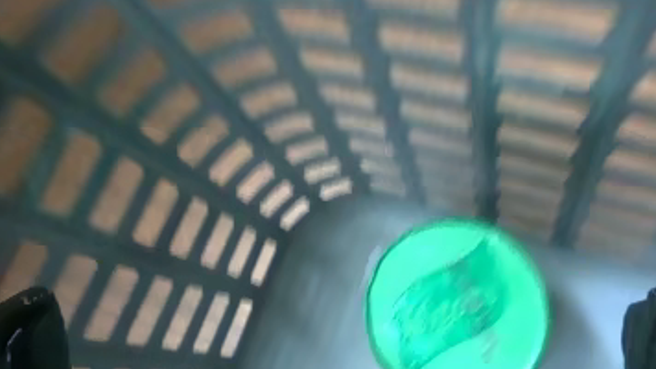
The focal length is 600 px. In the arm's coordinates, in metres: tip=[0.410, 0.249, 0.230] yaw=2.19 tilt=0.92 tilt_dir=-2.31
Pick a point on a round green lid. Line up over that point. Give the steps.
Round green lid: at (457, 299)
Where the gripper would land: (448, 352)
Error right in the picture ≈ 0.004 m
Error up in the picture ≈ 0.017 m
Picture right, in the arm's axes = (cos(yaw), sin(yaw)) = (cos(2.19), sin(2.19)) = (-0.580, 0.814)
Picture up, in the arm's axes = (-sin(yaw), cos(yaw)) = (-0.814, -0.580)
Move = error right * picture right + error up * picture up = 0.004 * (-0.580, 0.814) + 0.017 * (-0.814, -0.580) = (-0.016, -0.007) m
Target = tip + move = (0.410, 0.249) + (-0.016, -0.007) = (0.394, 0.242) m
Length of the move = sqrt((-0.016)^2 + (-0.007)^2) = 0.017 m
Lined up before moving (within 0.02 m)? 0.017 < 0.02, so yes
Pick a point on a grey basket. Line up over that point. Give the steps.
Grey basket: at (172, 6)
Where the gripper would land: (448, 352)
Error right in the picture ≈ -0.064 m
Error up in the picture ≈ 0.090 m
Picture right, in the arm's axes = (cos(yaw), sin(yaw)) = (cos(2.19), sin(2.19)) = (-0.580, 0.814)
Picture up, in the arm's axes = (-sin(yaw), cos(yaw)) = (-0.814, -0.580)
Move = error right * picture right + error up * picture up = -0.064 * (-0.580, 0.814) + 0.090 * (-0.814, -0.580) = (-0.036, -0.104) m
Target = tip + move = (0.410, 0.249) + (-0.036, -0.104) = (0.374, 0.145) m
Length of the move = sqrt((-0.036)^2 + (-0.104)^2) = 0.110 m
Lined up before moving (within 0.02 m)? 0.110 >= 0.02, so no
